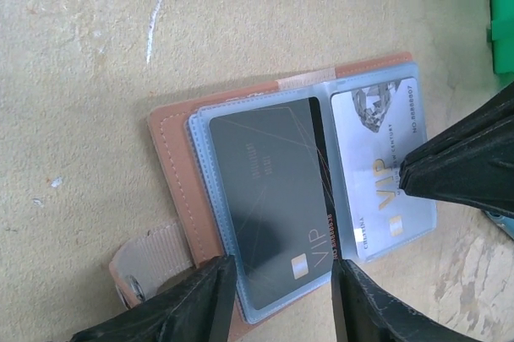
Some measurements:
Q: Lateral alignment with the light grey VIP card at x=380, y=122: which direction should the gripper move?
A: Right
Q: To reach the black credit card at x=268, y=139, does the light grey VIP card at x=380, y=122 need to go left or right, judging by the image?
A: Left
